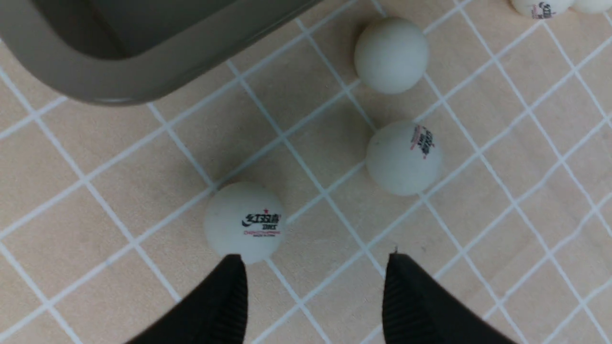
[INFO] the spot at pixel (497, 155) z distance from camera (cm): 26.6
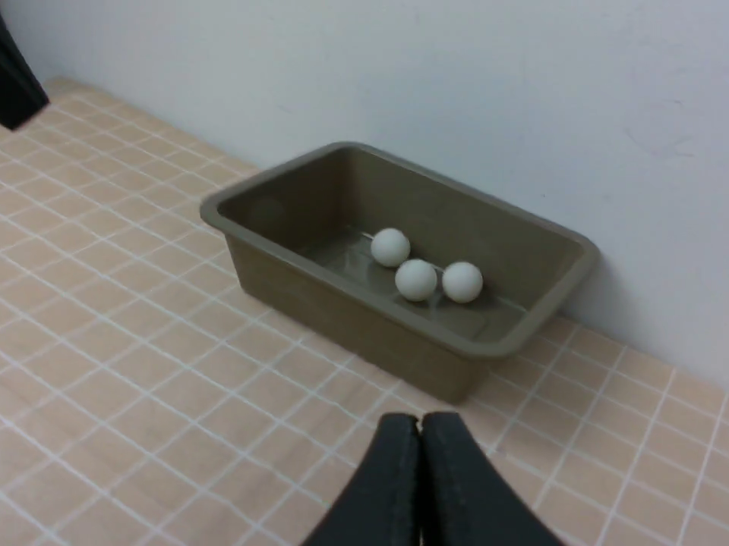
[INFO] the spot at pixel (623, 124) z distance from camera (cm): 56.0
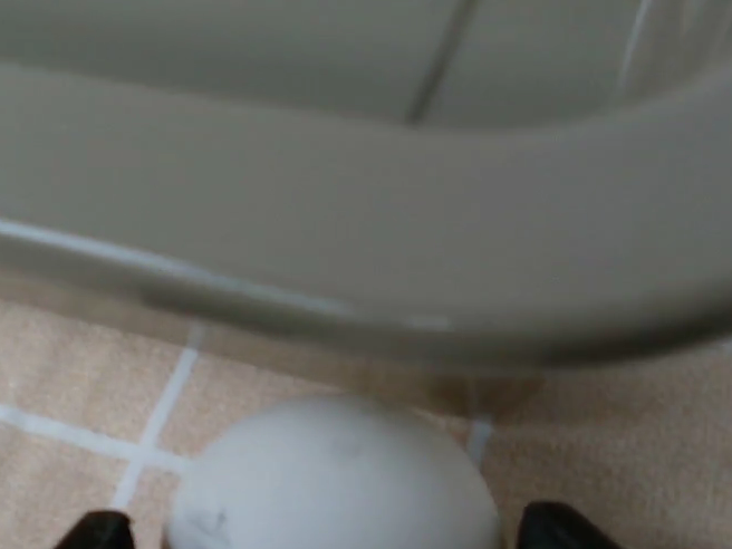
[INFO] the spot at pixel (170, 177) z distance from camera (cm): 6.2
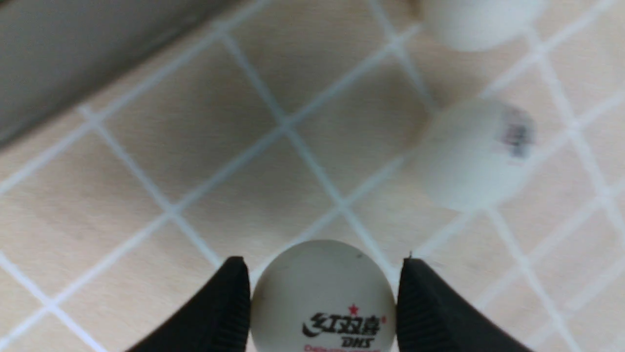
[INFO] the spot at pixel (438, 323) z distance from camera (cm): 8.4
